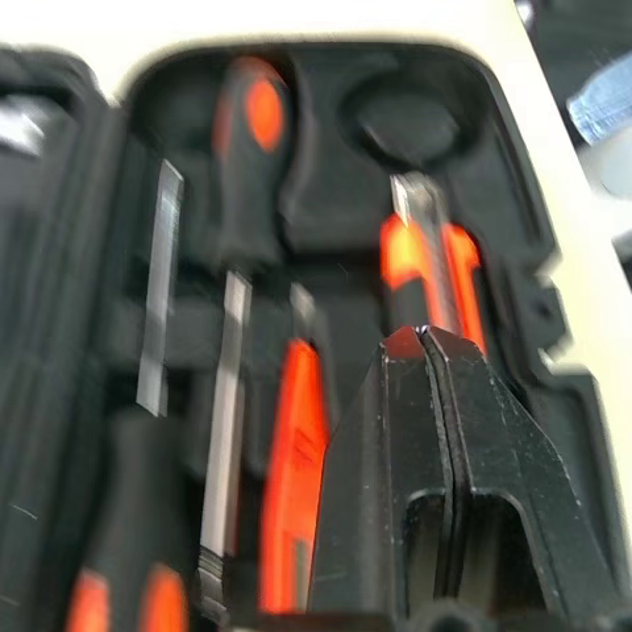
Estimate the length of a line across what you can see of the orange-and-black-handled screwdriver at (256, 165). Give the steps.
Actual span: about 2.4 cm
Edges: (216, 161), (286, 169)
Apparent span = sqrt((286 - 216)^2 + (169 - 161)^2) = 70 px
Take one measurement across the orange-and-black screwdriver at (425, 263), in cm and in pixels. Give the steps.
Actual span: about 3.1 cm
Edges: (381, 266), (480, 260)
Apparent span = sqrt((480 - 381)^2 + (266 - 260)^2) = 99 px
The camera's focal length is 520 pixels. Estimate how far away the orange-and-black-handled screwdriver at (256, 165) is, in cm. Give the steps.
Distance from the camera = focal length * actual span / apparent span = 520 * 2.4 / 70 = 17.8 cm
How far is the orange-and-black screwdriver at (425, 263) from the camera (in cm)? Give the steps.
Distance from the camera = focal length * actual span / apparent span = 520 * 3.1 / 99 = 16.3 cm
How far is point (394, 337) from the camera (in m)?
0.083
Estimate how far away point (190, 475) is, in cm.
13.5
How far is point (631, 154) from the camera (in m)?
0.381
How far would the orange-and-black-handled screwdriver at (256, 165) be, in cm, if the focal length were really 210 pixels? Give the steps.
Distance from the camera = focal length * actual span / apparent span = 210 * 2.4 / 70 = 7.2 cm
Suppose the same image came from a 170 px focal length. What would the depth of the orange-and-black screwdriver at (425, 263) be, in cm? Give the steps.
Distance from the camera = focal length * actual span / apparent span = 170 * 3.1 / 99 = 5.3 cm
